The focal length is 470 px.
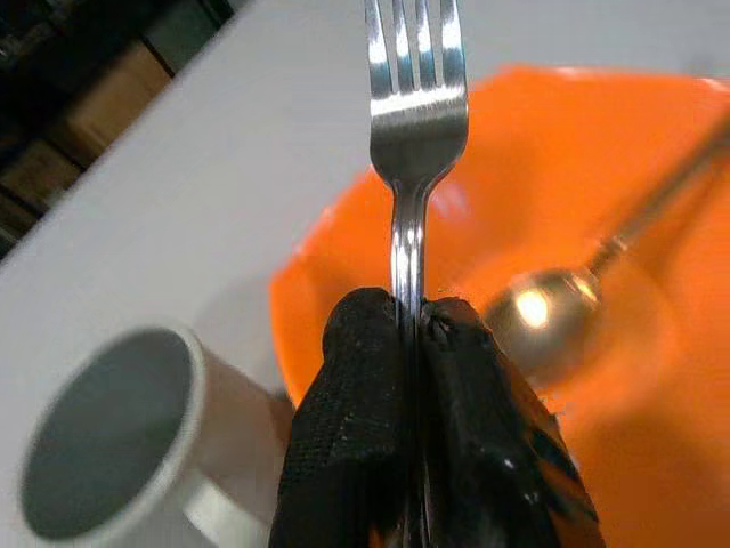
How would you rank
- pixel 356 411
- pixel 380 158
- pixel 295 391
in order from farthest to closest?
pixel 295 391 > pixel 380 158 > pixel 356 411

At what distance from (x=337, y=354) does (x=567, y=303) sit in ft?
0.428

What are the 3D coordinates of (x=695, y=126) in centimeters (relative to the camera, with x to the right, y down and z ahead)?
(11.3, -5.1, 16.1)

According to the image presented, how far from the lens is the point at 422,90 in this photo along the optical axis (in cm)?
11.5

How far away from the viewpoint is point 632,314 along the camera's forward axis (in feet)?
0.582

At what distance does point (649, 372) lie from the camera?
168mm

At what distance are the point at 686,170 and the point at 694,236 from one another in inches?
0.93

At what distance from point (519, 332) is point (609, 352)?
0.111 ft

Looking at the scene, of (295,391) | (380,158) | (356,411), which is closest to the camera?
(356,411)

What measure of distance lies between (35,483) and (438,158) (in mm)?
174

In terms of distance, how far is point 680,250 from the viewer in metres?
0.169

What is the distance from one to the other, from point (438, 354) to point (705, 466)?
13.0 cm

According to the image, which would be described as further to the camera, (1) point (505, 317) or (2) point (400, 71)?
(1) point (505, 317)

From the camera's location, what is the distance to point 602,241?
18.7 centimetres

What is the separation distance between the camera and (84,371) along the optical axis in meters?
0.185

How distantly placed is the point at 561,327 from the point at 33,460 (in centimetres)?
19.9

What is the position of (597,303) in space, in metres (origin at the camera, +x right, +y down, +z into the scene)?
(0.087, 0.011, 0.177)

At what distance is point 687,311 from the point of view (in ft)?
0.554

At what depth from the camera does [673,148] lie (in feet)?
0.547

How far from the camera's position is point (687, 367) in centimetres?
16.4

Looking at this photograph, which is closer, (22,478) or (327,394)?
(327,394)

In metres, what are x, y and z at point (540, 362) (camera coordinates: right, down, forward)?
(0.064, 0.033, 0.175)

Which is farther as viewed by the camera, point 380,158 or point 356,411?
point 380,158
